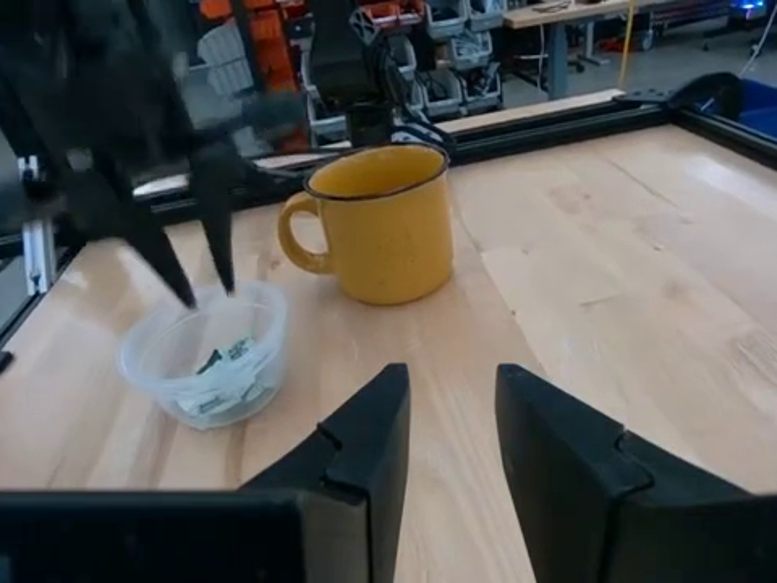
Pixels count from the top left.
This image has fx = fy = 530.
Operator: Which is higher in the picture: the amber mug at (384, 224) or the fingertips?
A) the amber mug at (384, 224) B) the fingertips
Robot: A) the amber mug at (384, 224)
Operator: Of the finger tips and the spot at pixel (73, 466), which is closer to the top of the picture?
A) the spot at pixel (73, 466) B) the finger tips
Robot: B) the finger tips
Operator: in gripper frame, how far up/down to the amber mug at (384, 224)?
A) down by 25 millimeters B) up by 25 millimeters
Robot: A) down by 25 millimeters
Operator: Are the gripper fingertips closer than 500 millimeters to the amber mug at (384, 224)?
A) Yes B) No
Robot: A) Yes
